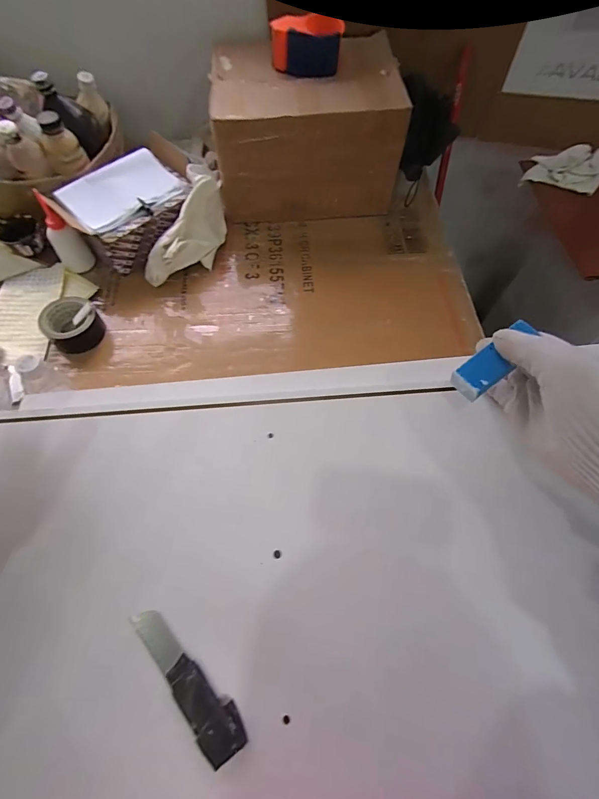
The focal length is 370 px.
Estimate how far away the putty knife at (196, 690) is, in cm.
23.2
